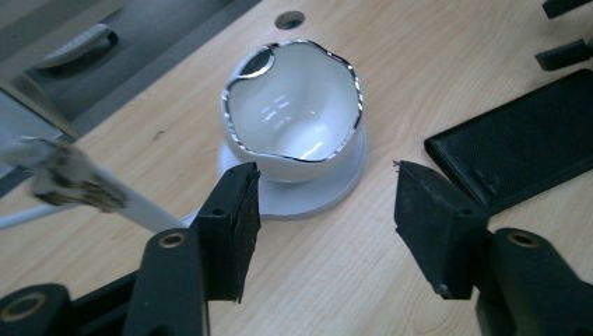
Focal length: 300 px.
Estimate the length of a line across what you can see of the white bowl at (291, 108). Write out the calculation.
Physical span ≈ 13.4 cm
Edge pixels: (291, 41), (291, 181)
Apparent span = 181 - 41 = 140 px
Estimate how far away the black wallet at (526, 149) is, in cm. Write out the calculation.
Physical span ≈ 9.5 cm
Edge pixels: (506, 104), (544, 190)
Apparent span = √((544 - 506)² + (190 - 104)²) = 94 px
Distance = focal length × physical span / apparent span = 300 × 9.5 / 94 = 30.3 cm
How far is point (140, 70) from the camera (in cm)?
145.3
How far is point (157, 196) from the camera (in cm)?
35.5
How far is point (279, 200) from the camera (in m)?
0.311
